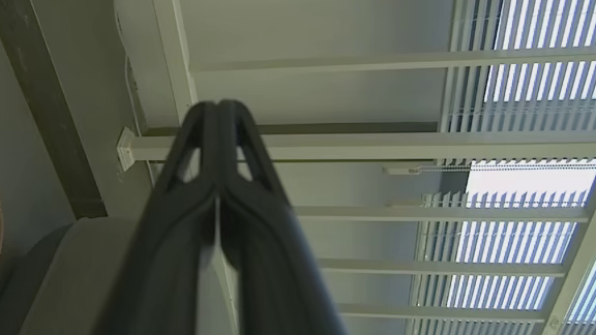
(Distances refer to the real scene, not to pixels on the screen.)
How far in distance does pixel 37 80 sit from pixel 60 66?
0.149 ft

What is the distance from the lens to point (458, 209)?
121.4cm

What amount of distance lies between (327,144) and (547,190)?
49.0 centimetres

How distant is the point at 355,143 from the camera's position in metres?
1.078

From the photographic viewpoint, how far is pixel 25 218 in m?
0.813

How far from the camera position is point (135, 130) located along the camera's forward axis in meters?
1.165

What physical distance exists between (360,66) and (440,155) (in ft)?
0.860

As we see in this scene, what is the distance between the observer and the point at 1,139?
28.82 inches

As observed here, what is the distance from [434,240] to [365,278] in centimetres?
21.8

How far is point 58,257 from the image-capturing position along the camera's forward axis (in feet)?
2.378

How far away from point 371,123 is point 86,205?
634 mm

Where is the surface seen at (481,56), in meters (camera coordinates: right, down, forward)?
(0.322, -0.201, 0.952)

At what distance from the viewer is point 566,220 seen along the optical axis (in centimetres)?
118.1

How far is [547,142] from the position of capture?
106.2cm

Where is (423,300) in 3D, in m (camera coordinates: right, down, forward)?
(0.309, 0.330, 1.429)

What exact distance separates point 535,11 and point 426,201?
19.06 inches

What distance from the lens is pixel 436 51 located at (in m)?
1.014

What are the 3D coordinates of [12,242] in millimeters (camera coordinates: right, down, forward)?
(-460, 127, 775)
